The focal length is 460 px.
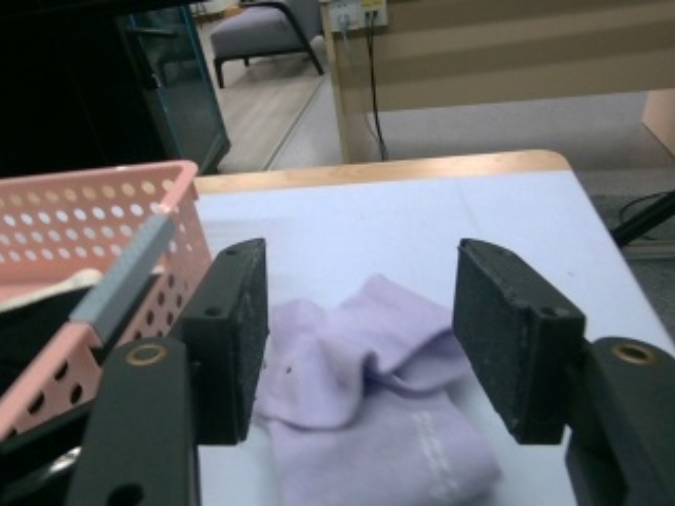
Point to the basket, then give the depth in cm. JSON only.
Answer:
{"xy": [39, 241], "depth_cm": 33.4}

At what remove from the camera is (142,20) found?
4.660 ft

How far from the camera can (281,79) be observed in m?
3.247

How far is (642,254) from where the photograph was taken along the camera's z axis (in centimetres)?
124.1

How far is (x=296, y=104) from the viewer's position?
2732mm

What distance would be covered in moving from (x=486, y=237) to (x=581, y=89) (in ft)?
4.201

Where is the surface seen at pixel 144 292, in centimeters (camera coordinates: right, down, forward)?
(-10.4, 2.1, 24.4)

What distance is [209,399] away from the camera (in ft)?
0.248

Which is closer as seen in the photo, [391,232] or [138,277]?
[138,277]

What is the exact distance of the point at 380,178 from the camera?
0.445 m

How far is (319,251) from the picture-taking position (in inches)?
13.13

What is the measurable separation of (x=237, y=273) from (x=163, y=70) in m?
1.706

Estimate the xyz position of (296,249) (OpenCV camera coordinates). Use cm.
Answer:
(-3.1, -0.2, 34.0)

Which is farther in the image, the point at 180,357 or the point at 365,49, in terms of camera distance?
the point at 365,49

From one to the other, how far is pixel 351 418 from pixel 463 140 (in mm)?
1958

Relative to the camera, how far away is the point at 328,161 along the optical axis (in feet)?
6.570

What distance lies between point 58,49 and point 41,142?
0.284 metres

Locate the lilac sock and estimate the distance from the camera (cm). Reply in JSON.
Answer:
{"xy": [376, 393], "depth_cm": 20.2}

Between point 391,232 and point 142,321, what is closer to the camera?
point 142,321
